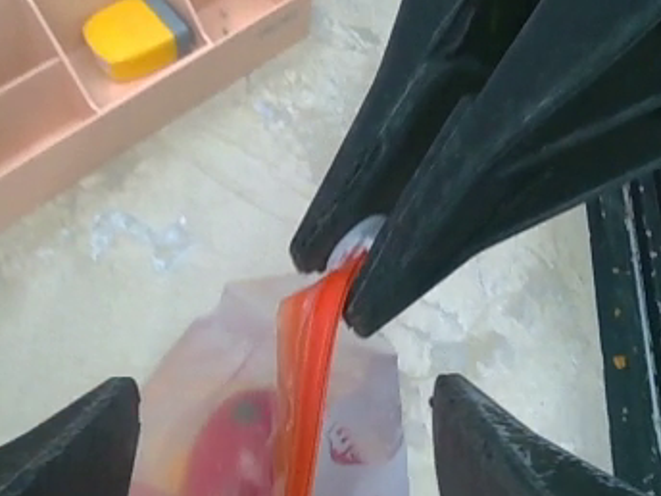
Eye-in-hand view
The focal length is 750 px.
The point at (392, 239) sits 13.0cm from the camera.
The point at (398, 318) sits 41.4cm from the camera.
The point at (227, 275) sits 41.5cm from the camera.
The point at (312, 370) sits 13.7cm from the camera.
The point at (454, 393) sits 13.4cm from the camera.
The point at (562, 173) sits 14.6cm from the camera.
